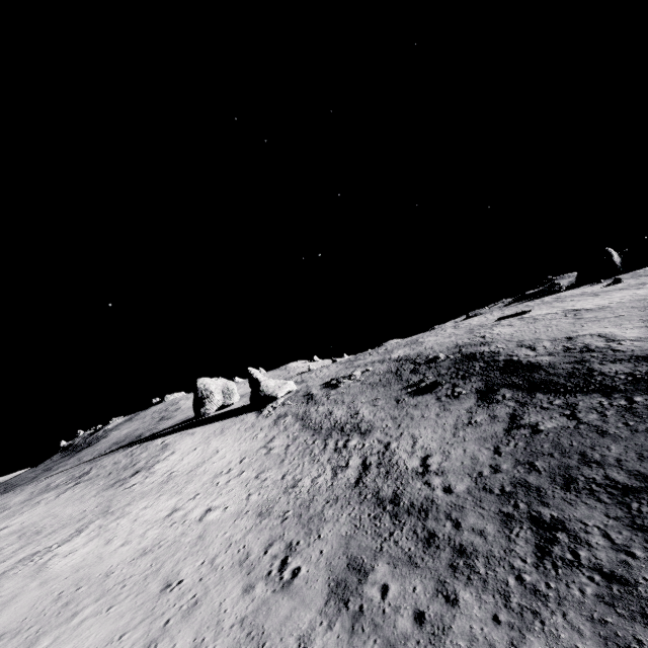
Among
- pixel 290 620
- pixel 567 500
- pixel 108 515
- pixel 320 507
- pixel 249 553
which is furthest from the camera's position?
pixel 108 515

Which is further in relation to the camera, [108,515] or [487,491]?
[108,515]

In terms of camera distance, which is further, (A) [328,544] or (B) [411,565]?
(A) [328,544]

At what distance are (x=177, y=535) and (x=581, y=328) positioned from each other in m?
39.0

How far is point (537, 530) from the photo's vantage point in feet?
35.6

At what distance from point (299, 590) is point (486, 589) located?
6816 mm

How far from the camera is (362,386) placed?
41.7 meters

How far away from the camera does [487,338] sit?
40844 millimetres

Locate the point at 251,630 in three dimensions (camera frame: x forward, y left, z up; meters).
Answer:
(10.83, 2.42, -10.24)

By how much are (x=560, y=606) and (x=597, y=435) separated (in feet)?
32.7

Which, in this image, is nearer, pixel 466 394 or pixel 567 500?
pixel 567 500

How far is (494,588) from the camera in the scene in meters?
9.10

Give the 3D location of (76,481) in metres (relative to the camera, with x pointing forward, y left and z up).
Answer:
(35.25, 26.93, -17.13)

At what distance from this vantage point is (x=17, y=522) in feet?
87.1

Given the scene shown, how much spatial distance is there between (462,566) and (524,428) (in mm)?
11076

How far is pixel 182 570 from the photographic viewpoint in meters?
16.1

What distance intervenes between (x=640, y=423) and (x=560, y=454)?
11.9 feet

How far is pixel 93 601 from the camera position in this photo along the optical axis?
14.9 m

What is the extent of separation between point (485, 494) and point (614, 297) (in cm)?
4719

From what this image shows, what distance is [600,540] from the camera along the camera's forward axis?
939 cm

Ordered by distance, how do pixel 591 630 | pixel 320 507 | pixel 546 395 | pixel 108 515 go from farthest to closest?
pixel 108 515, pixel 546 395, pixel 320 507, pixel 591 630

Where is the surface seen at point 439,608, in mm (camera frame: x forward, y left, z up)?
(9141, -3271, -8012)

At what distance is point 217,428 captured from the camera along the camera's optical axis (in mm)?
42781
